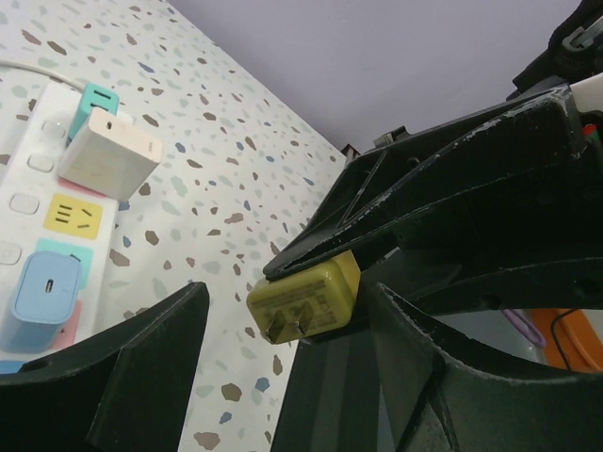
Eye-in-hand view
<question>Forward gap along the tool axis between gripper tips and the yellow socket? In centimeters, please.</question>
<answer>11.0 centimetres</answer>
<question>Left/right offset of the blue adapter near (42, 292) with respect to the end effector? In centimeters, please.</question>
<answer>13.2 centimetres to the left</answer>
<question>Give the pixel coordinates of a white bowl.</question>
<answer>This photo doesn't show any white bowl.</answer>
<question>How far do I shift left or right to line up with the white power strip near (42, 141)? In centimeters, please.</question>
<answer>20.2 centimetres to the left</answer>
